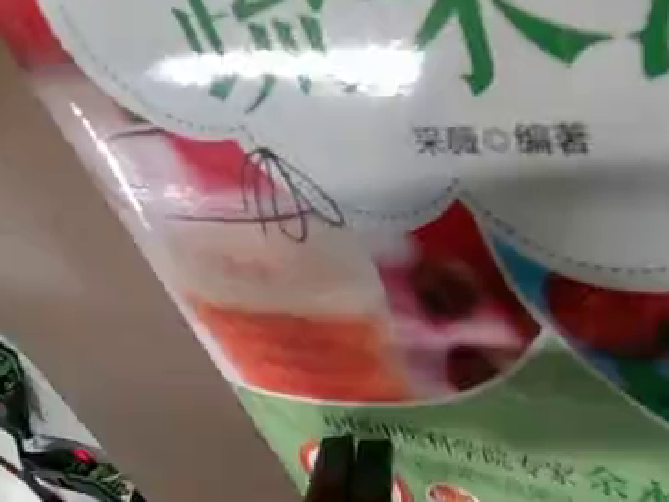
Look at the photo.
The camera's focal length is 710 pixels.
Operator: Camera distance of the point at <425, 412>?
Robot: 0.137 m
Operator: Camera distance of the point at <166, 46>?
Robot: 0.108 m
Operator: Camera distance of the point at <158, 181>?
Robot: 0.129 m
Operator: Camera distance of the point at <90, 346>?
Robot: 0.336 m
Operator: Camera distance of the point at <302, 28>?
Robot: 0.094 m
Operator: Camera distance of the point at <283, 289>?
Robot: 0.133 m
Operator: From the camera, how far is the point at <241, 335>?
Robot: 0.150 m
